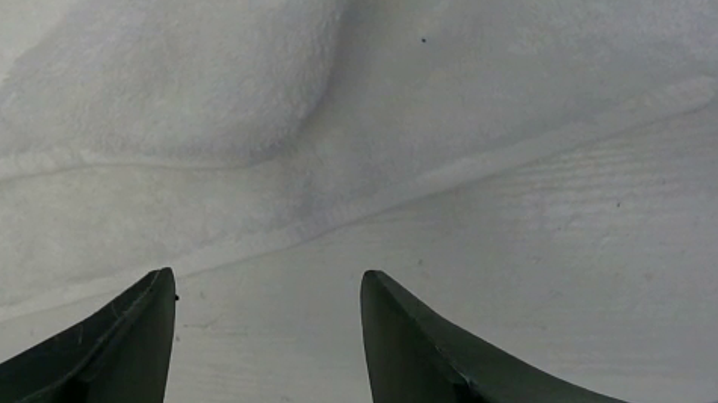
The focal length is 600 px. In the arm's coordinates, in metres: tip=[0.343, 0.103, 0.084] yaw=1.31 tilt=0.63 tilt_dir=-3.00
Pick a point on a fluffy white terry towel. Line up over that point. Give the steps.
Fluffy white terry towel: at (241, 59)
Where the gripper would land: (323, 206)
Gap right in the picture: about -0.028 m
Gap up in the picture: about 0.051 m
Picture right, in the arm's axes = (cos(yaw), sin(yaw)) = (cos(1.31), sin(1.31)) = (0.258, 0.966)
Picture up, in the arm's axes = (-sin(yaw), cos(yaw)) = (-0.966, 0.258)
Move = gap right * picture right + gap up * picture up = -0.028 * (0.258, 0.966) + 0.051 * (-0.966, 0.258) = (-0.056, -0.014) m
New position = tip + move = (0.343, 0.103) + (-0.056, -0.014) = (0.287, 0.089) m
Distance to move = sqrt((-0.056)^2 + (-0.014)^2) = 0.058 m
Lined up to begin with (within 0.02 m)? 0.058 >= 0.02, so no
